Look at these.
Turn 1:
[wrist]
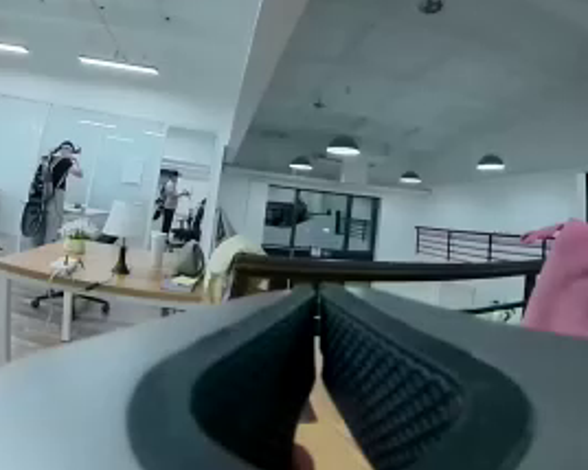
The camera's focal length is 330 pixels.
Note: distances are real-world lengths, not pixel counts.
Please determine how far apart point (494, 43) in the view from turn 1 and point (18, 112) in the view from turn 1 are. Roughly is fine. About 23 feet.
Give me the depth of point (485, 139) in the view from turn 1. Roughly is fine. Roughly 18 feet from the viewpoint.
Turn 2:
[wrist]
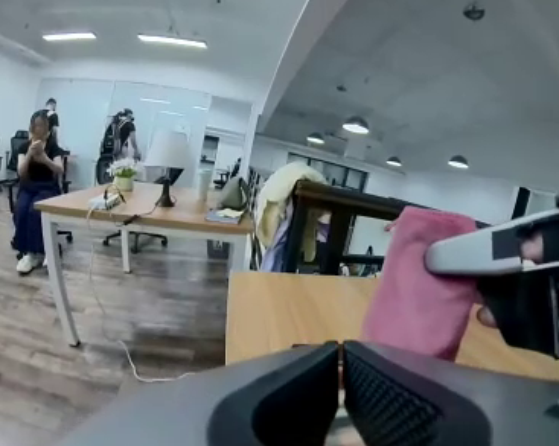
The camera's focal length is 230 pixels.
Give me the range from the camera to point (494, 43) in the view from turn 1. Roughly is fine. I'd estimate 10 feet.
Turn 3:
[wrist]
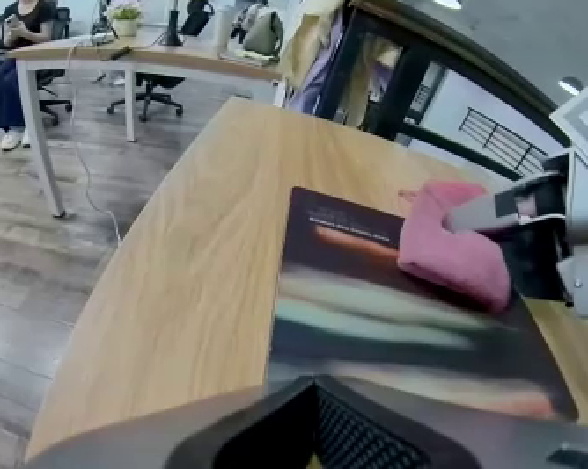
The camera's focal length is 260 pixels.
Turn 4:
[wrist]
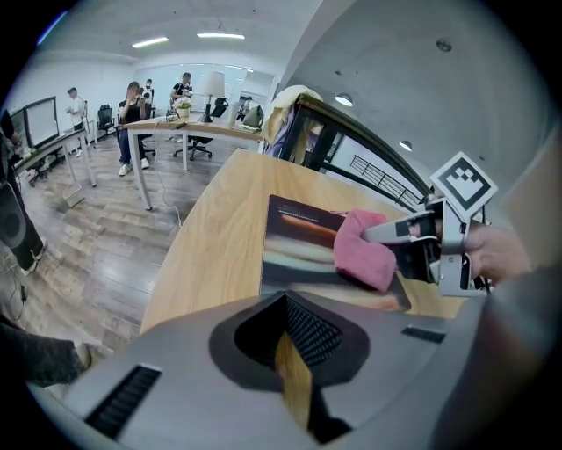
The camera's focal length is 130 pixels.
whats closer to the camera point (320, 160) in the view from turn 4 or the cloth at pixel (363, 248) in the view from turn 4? The cloth at pixel (363, 248) in the view from turn 4, by the look of it.
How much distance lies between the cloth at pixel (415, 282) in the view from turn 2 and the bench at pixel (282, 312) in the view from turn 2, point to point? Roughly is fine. My estimate is 1 foot.
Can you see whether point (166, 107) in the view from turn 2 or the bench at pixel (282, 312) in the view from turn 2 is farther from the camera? point (166, 107) in the view from turn 2
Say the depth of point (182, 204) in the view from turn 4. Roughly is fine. Around 4 feet.
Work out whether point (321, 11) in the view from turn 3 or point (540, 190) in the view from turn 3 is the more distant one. Point (321, 11) in the view from turn 3.
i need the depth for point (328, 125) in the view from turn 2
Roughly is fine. Maybe 20 feet.
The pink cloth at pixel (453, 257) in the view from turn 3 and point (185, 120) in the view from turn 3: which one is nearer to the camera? The pink cloth at pixel (453, 257) in the view from turn 3 is the nearer one.
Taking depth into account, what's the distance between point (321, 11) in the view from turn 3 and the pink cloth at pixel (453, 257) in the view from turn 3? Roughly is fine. Straight line: 2 feet.
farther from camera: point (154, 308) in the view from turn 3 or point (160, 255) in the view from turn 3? Point (160, 255) in the view from turn 3 is further away.
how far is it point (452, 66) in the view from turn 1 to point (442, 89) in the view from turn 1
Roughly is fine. Best guess: 2 feet.
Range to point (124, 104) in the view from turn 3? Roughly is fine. Roughly 7 feet.
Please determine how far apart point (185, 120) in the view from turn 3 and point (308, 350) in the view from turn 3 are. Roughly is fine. I get 8 feet.
